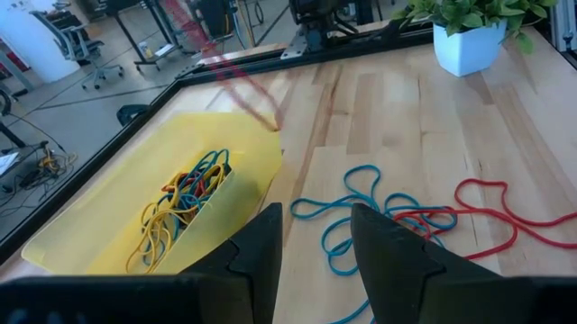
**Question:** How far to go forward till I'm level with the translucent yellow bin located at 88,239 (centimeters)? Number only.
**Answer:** 19.9

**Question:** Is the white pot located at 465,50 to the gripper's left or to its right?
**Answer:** right

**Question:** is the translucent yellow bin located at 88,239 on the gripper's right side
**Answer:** No.

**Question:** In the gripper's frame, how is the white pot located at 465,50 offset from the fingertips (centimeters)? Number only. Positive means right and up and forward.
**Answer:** (21.6, 6.6, 31.0)

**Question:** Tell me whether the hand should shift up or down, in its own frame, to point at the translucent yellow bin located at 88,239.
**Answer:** down

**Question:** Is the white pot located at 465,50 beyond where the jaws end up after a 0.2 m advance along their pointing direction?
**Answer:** Yes.

